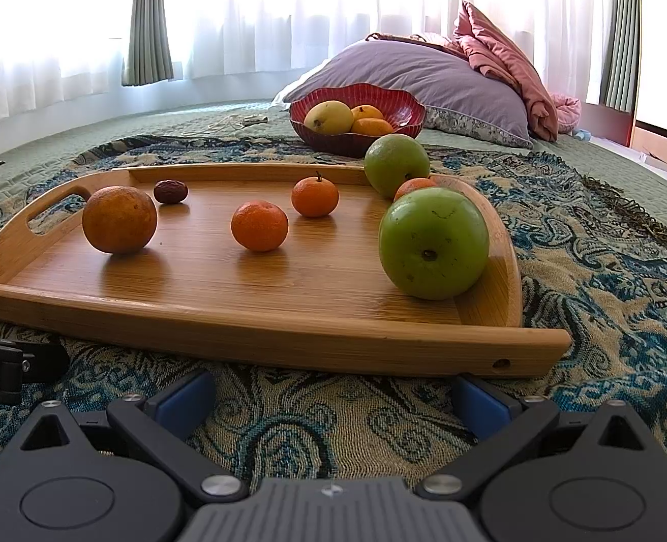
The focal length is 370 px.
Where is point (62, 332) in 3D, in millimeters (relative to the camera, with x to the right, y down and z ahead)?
(-142, 31, 160)

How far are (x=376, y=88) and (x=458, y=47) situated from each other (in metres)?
0.589

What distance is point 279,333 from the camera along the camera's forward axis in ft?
0.470

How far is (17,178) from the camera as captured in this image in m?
0.529

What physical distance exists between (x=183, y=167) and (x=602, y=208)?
1.615 ft

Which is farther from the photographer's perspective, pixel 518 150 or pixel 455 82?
pixel 455 82

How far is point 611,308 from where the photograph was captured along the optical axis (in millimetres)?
194

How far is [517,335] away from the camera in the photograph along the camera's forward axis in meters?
0.139

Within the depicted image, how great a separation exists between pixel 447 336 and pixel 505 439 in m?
0.074

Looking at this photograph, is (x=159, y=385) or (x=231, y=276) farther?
(x=231, y=276)

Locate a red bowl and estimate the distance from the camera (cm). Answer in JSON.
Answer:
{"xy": [335, 143], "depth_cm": 51.5}

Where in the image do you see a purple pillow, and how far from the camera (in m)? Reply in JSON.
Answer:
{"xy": [420, 81], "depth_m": 0.848}

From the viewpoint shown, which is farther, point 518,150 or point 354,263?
point 518,150

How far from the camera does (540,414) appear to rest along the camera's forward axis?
75 millimetres

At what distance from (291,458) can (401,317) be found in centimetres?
8.9

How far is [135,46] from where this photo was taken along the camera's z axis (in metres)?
1.317

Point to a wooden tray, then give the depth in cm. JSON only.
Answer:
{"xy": [216, 287], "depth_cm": 20.2}

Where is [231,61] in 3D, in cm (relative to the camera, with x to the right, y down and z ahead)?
(-47.3, -98.1, 153.7)

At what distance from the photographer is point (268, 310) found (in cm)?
18.5

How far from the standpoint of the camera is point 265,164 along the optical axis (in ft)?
1.190
